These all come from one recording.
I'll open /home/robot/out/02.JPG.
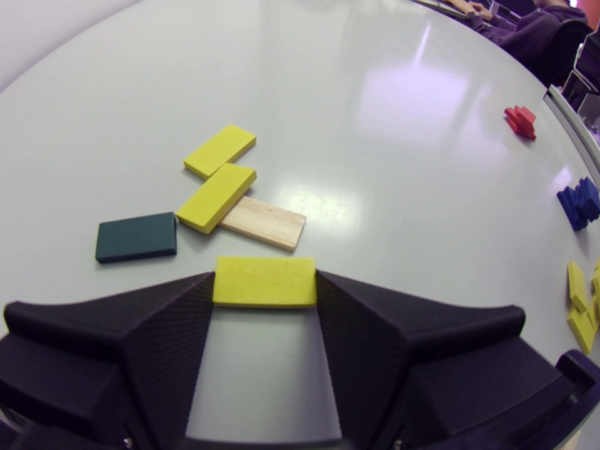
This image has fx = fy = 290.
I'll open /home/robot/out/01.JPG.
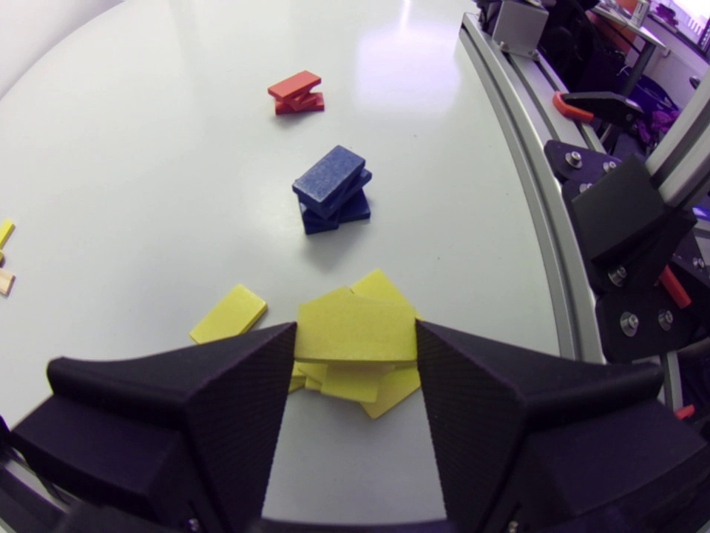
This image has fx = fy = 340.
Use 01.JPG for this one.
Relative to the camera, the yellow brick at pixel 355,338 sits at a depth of 13.7 cm.
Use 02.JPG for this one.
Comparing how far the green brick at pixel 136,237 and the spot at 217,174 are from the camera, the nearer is the green brick at pixel 136,237.
